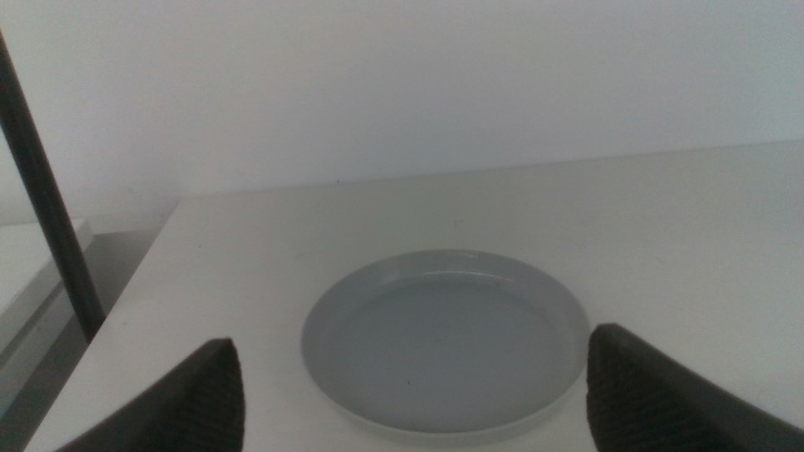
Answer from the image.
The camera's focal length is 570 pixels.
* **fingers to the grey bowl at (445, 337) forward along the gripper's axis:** 23.3 centimeters
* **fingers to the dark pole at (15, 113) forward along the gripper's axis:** 27.1 centimeters
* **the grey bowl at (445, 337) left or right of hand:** right
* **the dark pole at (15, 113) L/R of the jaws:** left
